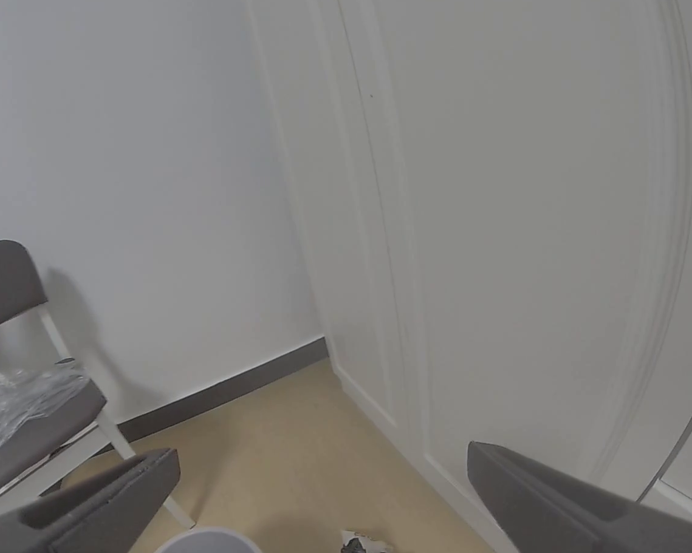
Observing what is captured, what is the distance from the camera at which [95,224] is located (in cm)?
71.1

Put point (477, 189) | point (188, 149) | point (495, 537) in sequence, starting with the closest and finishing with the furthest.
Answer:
1. point (477, 189)
2. point (495, 537)
3. point (188, 149)

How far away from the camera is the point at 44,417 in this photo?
1.294 feet

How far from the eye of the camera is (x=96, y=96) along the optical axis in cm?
62.5

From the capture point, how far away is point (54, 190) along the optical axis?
24.84 inches

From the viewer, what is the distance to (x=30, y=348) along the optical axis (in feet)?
2.153

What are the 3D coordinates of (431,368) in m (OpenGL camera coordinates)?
(0.133, -0.140, -0.468)

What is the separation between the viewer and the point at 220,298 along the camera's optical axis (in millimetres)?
941

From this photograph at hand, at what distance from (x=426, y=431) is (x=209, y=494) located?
2.012ft

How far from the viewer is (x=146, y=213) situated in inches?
30.61

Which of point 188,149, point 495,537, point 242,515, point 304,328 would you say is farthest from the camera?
point 304,328

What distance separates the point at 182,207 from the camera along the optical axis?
0.824 m

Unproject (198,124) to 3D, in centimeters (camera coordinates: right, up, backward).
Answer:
(-41.1, 43.7, -78.5)

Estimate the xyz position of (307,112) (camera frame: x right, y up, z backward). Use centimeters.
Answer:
(-6.4, 29.4, -52.4)

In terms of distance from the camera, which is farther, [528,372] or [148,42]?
[148,42]

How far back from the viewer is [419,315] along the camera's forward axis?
17.82 inches

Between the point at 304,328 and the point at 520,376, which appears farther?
the point at 304,328

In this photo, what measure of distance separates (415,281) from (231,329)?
0.744 m

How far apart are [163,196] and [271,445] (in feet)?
2.595

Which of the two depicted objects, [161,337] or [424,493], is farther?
[161,337]

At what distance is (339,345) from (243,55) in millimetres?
885

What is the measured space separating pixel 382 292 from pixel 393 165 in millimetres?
218

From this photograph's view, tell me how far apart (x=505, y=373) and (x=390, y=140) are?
305 mm
